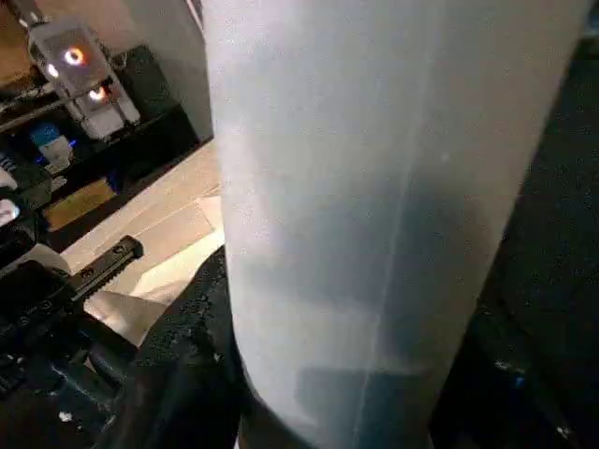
(1) Could you tell me how far apart the tube at 373,188 and pixel 465,39 really are (inches)?
Solution: 0.7 inches
(2) Could you check which is nearer to the camera, the tube at 373,188 or pixel 65,394?
(A) pixel 65,394 (B) the tube at 373,188
Solution: (B)
(3) From this vantage point, how far off is pixel 337,65?
(A) 1.6 inches (B) 2.9 inches
Solution: (A)
(4) what is distance between pixel 167,374 and pixel 366,376
(A) 2.5 inches (B) 1.3 inches (C) 3.6 inches (D) 1.8 inches
Solution: (B)
